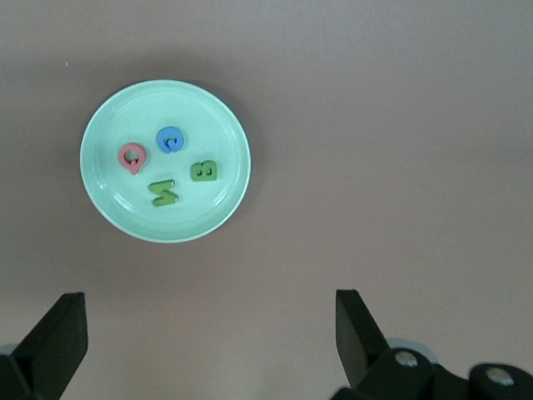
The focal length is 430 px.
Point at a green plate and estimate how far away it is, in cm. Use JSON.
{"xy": [188, 186], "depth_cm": 52.1}
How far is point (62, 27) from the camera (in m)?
0.476
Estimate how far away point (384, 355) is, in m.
0.108
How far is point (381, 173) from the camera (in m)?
0.530
